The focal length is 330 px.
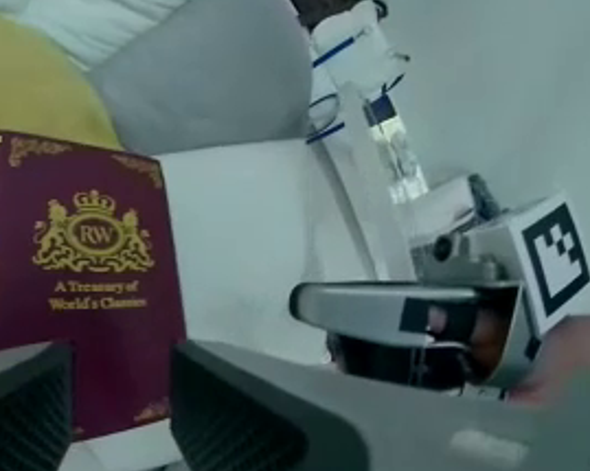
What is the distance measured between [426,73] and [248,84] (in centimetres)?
84.7

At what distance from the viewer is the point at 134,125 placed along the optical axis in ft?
1.18

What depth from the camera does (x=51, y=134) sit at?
234 mm

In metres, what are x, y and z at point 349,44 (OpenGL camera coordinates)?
(0.177, 0.484, -0.843)

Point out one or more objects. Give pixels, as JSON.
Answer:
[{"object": "book", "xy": [84, 285]}]

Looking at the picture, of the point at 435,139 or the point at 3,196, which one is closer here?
the point at 3,196

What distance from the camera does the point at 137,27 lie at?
0.34m

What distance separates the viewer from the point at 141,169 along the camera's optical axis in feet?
0.85

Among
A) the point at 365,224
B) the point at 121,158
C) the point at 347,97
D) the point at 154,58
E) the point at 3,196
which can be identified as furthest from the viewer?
the point at 365,224

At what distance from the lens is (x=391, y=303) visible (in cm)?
20.2

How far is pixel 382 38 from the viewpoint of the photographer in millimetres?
842

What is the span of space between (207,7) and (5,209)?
1.236 ft

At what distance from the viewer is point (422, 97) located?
3.555 ft

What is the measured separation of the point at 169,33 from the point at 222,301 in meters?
0.34

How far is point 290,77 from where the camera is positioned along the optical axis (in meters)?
0.47

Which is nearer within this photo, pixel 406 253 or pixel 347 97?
pixel 406 253

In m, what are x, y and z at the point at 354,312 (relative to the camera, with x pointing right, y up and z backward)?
(0.034, -0.043, -0.204)

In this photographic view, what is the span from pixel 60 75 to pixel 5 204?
20.5cm
